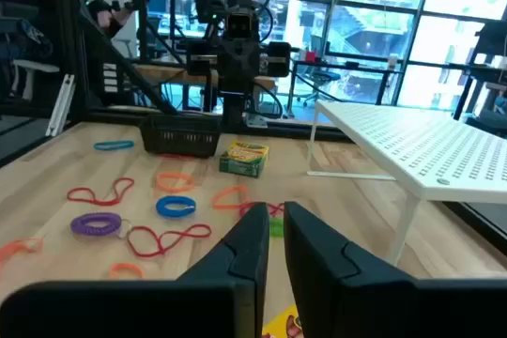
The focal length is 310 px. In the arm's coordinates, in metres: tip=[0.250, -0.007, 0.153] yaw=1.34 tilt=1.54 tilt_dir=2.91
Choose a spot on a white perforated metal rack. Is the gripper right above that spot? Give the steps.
White perforated metal rack: at (453, 163)
Spot straight below the gripper: below the image
Error right in the image ≈ 0.184 m
Error up in the image ≈ 0.177 m
Image right, in the arm's axes = (cos(yaw), sin(yaw)) = (cos(1.34), sin(1.34)) = (0.229, 0.973)
Image up, in the arm's axes = (-sin(yaw), cos(yaw)) = (-0.973, 0.229)
Move = error right * image right + error up * image up = 0.184 * (0.229, 0.973) + 0.177 * (-0.973, 0.229) = (-0.130, 0.220) m
Target = tip + move = (0.250, -0.007) + (-0.130, 0.220) = (0.120, 0.213) m
Length of the move = sqrt((-0.130)^2 + 0.220^2) = 0.256 m
Lined up (within 0.02 m)? 0.256 >= 0.02, so no
